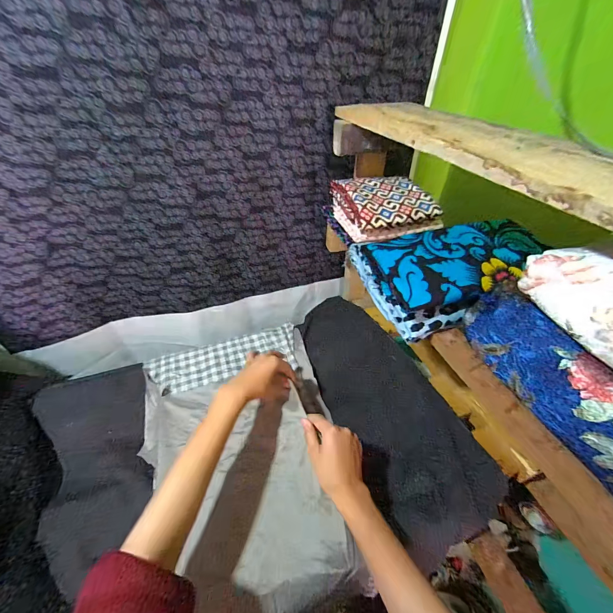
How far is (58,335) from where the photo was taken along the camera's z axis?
0.696m

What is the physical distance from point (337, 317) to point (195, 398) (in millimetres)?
383

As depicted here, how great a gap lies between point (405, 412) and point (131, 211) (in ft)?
2.243

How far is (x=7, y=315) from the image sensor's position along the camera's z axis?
2.045ft

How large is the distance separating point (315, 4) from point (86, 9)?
0.349 m

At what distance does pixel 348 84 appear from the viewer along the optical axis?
22.36 inches

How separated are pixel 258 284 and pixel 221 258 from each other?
0.136m

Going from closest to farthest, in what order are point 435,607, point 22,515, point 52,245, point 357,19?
point 435,607 → point 22,515 → point 357,19 → point 52,245

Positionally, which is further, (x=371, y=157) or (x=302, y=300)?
(x=302, y=300)

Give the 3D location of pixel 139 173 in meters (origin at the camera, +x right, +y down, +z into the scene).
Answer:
(-0.326, -0.260, 0.549)

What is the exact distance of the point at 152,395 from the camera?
55.6cm

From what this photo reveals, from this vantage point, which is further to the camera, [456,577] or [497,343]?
[456,577]

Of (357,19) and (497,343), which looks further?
(357,19)

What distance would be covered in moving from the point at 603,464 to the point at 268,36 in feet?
2.373

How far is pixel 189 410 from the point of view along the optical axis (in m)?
0.533

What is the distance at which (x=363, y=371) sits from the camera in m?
0.614

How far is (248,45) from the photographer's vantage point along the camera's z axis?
48.3cm

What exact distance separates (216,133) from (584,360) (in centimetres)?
64.9

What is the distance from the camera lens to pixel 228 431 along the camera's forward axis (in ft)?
1.268

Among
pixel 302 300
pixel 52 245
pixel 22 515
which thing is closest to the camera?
pixel 22 515

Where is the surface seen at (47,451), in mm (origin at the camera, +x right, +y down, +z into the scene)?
(-445, 250, 483)

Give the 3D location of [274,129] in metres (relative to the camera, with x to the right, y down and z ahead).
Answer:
(-0.067, -0.366, 0.581)

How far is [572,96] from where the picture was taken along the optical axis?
56.1 cm
